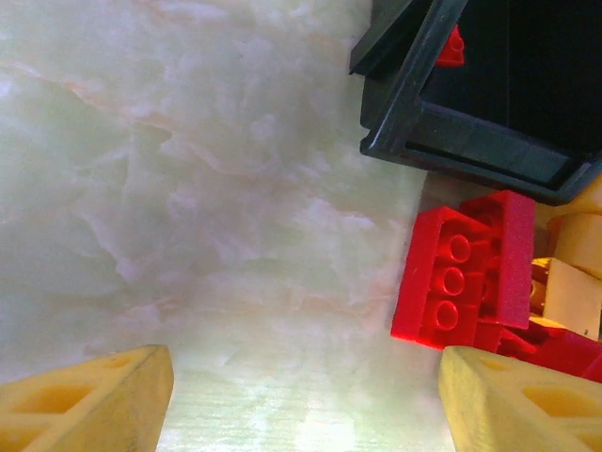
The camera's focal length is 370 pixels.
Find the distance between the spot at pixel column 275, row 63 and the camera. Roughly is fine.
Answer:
approx. 18 centimetres
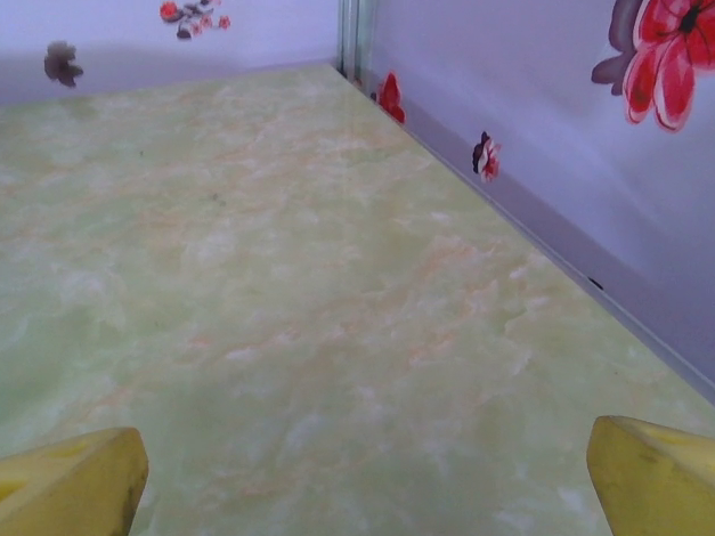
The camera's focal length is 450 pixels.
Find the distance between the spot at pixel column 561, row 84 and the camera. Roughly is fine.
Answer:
approx. 33 centimetres
